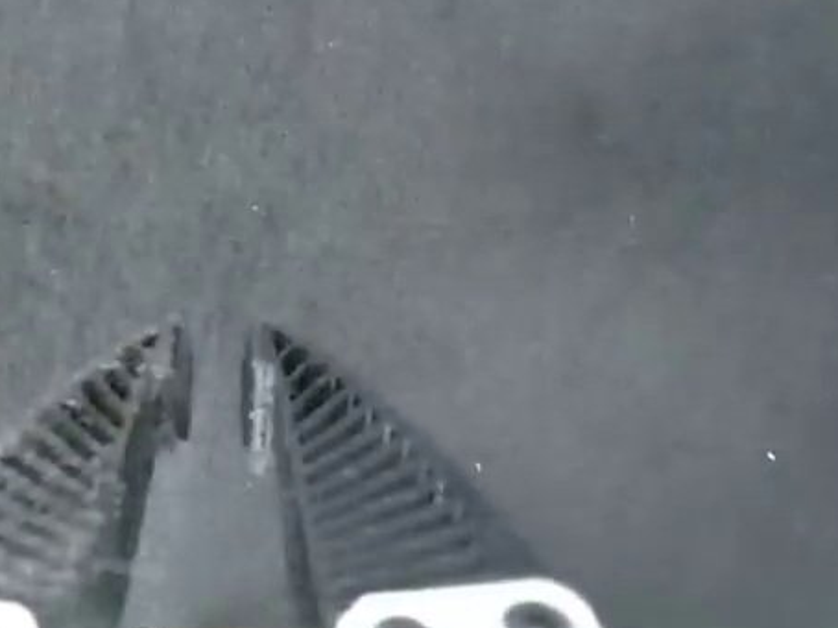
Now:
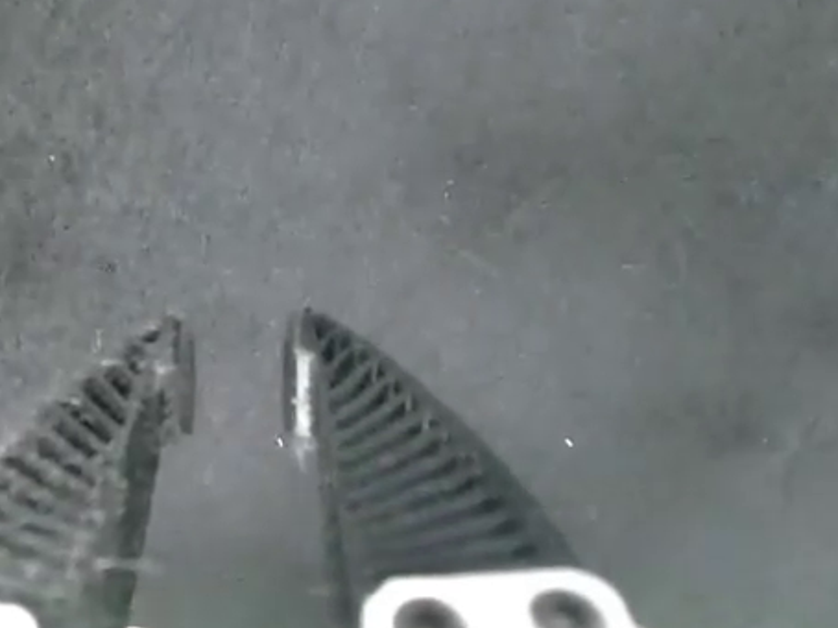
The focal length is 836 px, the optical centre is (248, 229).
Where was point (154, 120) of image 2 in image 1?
[342, 161]
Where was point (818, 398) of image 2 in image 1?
out of view
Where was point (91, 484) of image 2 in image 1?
on the gripper
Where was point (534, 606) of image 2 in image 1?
on the gripper
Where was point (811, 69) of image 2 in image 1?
out of view
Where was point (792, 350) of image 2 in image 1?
out of view
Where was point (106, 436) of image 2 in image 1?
on the gripper
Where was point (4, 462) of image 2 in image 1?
on the gripper
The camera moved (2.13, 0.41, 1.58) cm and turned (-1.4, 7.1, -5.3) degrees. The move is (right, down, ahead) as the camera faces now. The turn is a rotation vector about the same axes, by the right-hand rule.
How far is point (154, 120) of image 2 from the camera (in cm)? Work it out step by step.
Match in image 1: (342, 161)
Lens distortion: small
Without the rotation = (342, 161) rotated by (1.4, -7.1, 5.3) degrees = (245, 145)
Disparity in x = 245 − 154 = 91 px
Pixels from centre = 245 − 248 = -3 px
Depth = (focal length × move right − pixels from centre × move ahead) ÷ disparity = (836 × 2.13 − (-3) × 1.58) ÷ 91 = (1780.68 − (-4.74)) ÷ 91 = 1785.42 ÷ 91 = 19.6 cm
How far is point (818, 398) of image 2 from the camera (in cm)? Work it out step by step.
Match in image 1: out of view, so can't triangulate
Estimated depth ≈ 22.7 cm
